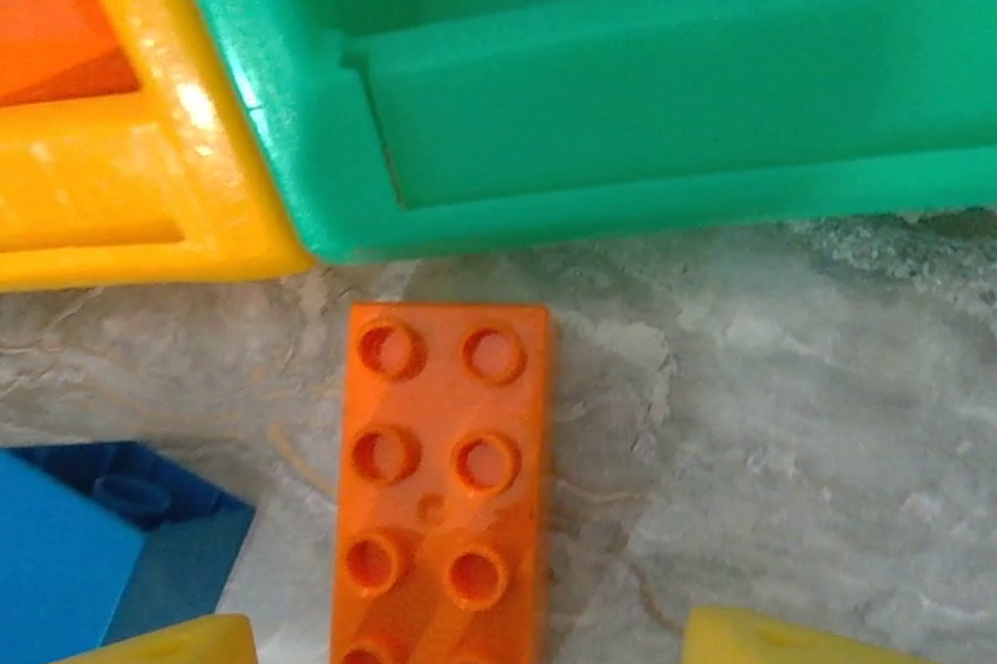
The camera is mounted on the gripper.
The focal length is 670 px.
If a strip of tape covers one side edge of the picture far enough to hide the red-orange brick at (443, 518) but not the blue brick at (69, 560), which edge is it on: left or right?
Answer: Right.
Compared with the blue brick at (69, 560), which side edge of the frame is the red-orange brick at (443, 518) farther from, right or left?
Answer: Left.
